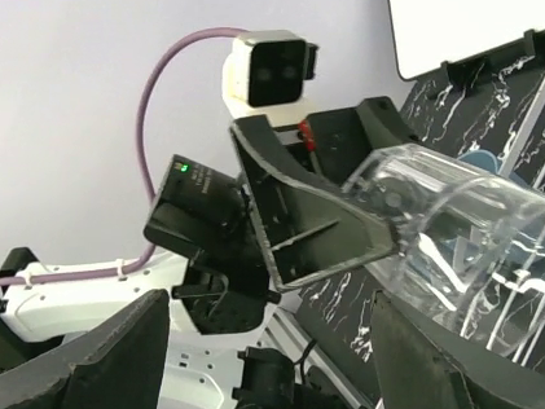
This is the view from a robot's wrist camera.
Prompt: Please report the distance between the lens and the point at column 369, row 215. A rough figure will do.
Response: 22 cm

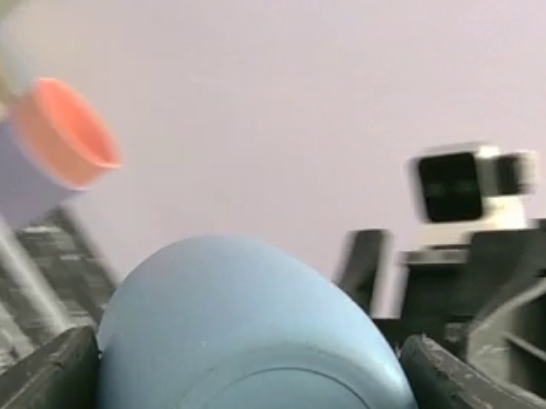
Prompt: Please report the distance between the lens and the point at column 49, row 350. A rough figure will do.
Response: 12 cm

